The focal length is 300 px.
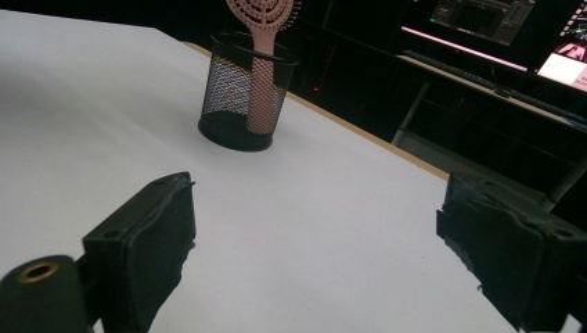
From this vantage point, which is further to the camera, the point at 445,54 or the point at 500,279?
the point at 445,54

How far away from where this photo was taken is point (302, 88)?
6.799 feet

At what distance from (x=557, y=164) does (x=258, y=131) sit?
1.721 meters

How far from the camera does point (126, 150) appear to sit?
0.814ft

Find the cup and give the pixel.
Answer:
(236, 89)

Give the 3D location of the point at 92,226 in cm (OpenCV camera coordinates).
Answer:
(-11.7, 3.5, 17.5)

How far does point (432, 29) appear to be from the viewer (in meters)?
1.465

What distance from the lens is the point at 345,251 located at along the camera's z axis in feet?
0.733

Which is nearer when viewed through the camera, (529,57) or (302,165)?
(302,165)

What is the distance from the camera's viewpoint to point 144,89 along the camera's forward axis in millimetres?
362

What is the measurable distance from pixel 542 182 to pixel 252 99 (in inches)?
68.95

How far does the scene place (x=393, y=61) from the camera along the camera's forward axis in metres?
1.090

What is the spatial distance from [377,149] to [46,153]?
374 mm

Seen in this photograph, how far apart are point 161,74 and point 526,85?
1.563m

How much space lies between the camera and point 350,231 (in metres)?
0.248

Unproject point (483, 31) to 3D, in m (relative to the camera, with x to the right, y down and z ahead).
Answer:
(0.873, -0.616, 1.364)

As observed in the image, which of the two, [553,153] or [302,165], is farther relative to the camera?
[553,153]

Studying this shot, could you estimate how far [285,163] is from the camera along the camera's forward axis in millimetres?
315
